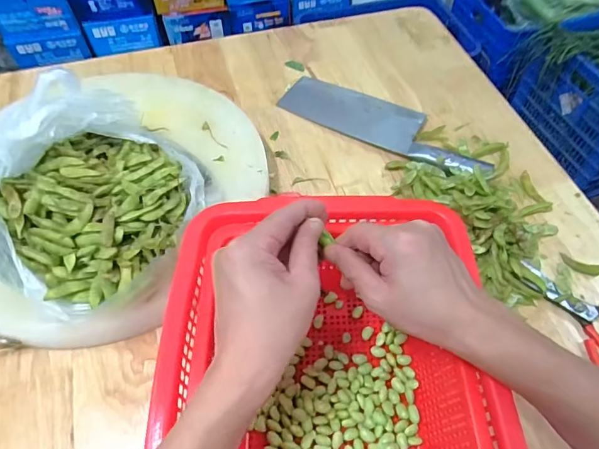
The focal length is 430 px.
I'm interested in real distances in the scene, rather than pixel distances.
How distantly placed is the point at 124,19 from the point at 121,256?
1.370 meters

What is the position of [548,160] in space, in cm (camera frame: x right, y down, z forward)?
(34.5, -8.8, 56.5)

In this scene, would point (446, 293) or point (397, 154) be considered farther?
point (397, 154)

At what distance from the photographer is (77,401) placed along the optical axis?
0.414 metres

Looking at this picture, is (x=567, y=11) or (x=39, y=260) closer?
(x=39, y=260)

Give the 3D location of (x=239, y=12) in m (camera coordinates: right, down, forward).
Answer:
(-0.215, -0.773, 1.589)

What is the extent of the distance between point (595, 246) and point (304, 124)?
0.409m

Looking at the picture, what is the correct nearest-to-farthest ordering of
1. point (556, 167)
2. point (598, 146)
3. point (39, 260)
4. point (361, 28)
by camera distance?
point (39, 260) < point (556, 167) < point (361, 28) < point (598, 146)

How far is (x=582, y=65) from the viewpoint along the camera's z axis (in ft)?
4.298

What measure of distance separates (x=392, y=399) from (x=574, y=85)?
1429mm

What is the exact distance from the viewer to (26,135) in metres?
0.442

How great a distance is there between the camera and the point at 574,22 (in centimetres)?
154.0

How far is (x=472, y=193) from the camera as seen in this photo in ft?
1.622

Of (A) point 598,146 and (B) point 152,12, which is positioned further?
(B) point 152,12

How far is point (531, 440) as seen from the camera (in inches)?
14.89

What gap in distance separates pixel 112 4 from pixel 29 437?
1.452 m

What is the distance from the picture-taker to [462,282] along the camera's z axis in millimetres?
316

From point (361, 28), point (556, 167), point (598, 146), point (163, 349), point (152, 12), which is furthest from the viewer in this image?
point (152, 12)

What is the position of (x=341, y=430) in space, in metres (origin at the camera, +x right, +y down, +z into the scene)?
(0.038, 0.182, 0.379)

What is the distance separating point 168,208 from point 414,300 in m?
0.274

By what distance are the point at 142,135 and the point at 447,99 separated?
0.441 meters

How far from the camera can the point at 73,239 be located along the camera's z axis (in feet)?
1.436

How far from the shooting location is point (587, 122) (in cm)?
135.2
